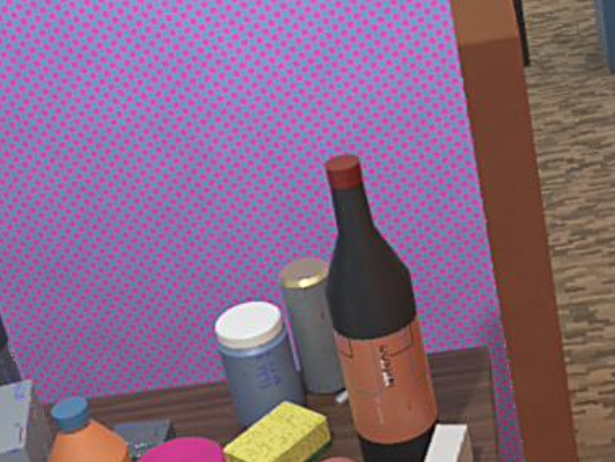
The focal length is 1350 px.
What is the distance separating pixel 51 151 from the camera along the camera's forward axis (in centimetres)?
157.5

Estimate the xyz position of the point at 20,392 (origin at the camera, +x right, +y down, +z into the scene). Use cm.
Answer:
(-24.8, 13.9, 116.5)

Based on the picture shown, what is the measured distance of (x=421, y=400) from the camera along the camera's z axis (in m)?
1.194

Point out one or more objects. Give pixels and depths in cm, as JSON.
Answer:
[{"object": "sponge", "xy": [278, 448], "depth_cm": 124.0}, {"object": "bottle", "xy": [377, 333], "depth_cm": 114.9}]

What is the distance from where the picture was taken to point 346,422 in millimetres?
1313

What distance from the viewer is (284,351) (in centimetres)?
129.7

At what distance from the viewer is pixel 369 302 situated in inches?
44.69

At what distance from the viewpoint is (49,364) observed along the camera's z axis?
1719mm

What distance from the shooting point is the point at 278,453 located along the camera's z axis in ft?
4.045

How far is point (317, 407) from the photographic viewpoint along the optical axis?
134.5 centimetres

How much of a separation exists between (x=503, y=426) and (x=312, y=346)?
47.4cm

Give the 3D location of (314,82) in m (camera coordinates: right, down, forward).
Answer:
(0.007, -0.166, 1.512)
